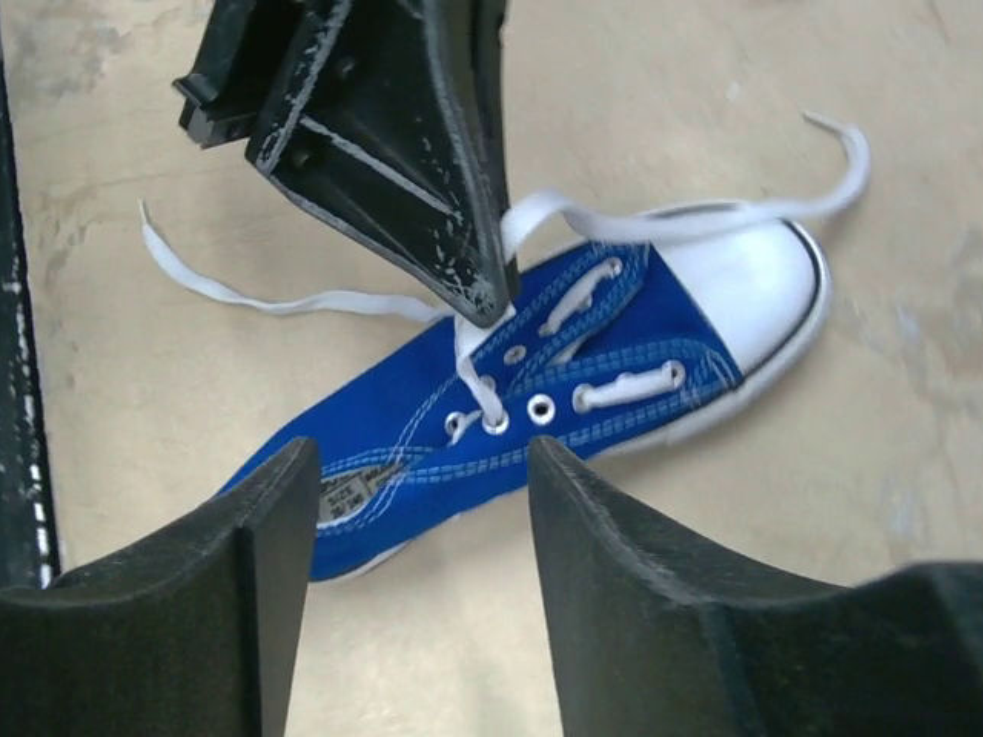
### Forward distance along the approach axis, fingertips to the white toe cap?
3.9 inches.

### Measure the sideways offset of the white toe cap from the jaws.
Right 4.6 inches.

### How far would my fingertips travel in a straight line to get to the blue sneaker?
5.3 inches.

